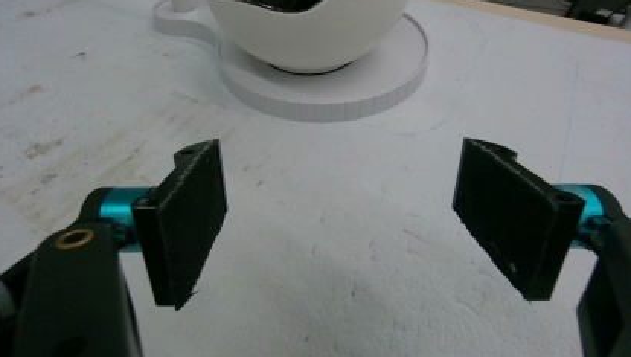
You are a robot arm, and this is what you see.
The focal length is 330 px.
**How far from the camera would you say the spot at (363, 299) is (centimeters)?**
14.6

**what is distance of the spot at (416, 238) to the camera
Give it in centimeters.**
16.5

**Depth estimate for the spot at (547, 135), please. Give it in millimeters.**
210

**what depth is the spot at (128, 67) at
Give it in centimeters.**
26.7

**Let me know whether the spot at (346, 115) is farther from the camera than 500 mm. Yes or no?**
No

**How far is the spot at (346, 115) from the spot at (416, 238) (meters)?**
0.094

